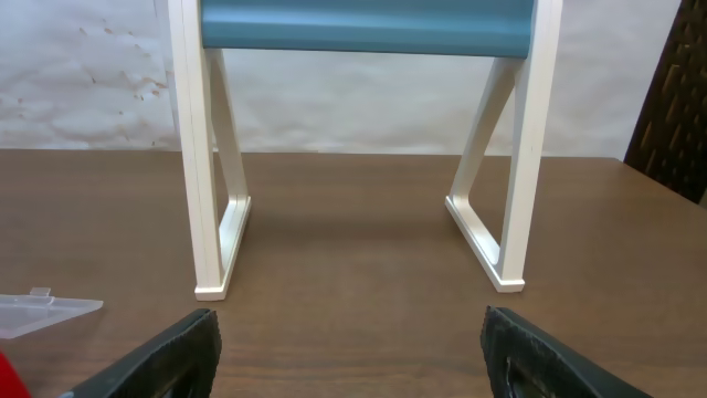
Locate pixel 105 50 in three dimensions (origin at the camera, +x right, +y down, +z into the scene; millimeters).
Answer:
(-369, -227, 538)

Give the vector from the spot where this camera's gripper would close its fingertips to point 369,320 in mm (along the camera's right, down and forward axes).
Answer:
(16, 74, 222)

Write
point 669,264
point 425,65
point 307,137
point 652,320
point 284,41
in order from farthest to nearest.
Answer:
point 307,137 → point 425,65 → point 669,264 → point 652,320 → point 284,41

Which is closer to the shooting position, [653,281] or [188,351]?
[188,351]

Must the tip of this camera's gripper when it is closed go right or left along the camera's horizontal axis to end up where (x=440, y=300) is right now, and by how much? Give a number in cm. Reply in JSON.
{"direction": "right", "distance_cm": 8.4}

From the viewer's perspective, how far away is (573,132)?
0.668 m

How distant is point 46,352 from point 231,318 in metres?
0.137

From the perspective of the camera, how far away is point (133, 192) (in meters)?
0.490

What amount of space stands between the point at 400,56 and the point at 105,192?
18.68 inches

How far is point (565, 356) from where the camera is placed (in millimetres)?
74

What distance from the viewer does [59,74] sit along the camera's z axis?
0.548m

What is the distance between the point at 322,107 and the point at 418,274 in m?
0.347

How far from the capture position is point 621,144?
68.9cm

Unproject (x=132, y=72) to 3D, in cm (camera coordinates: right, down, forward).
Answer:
(-33.8, -19.9, 55.4)

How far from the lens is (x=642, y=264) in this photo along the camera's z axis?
1.331ft

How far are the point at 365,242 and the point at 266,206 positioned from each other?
0.145 m

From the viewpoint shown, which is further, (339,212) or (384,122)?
(384,122)

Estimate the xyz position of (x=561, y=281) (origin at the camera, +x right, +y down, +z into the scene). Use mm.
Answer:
(219, 83, 375)

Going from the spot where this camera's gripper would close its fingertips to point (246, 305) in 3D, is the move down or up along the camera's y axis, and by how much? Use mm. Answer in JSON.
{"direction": "down", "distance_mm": 64}

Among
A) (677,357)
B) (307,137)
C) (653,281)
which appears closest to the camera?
(677,357)

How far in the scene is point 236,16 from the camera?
270 mm

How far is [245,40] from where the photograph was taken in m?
0.275

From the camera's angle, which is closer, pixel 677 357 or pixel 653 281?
pixel 677 357

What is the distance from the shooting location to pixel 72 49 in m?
0.534

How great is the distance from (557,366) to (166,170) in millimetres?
581

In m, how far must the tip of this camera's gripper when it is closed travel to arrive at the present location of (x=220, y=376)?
0.220

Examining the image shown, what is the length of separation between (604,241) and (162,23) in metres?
0.670
